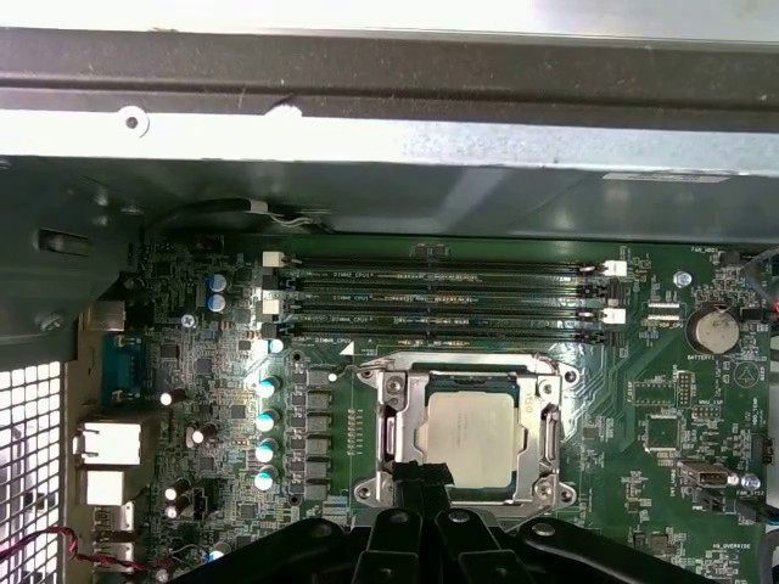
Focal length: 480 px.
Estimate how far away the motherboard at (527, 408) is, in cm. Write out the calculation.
Physical size ≈ 28.3 cm
Opposite edges: (158, 407), (767, 410)
Size in the image = sqrt((767 - 158)^2 + (410 - 407)^2) = 609 px
Depth = focal length * physical size / size in the image = 480 * 28.3 / 609 = 22.3 cm
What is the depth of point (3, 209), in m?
0.116
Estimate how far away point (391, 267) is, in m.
0.221
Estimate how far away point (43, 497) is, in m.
0.174
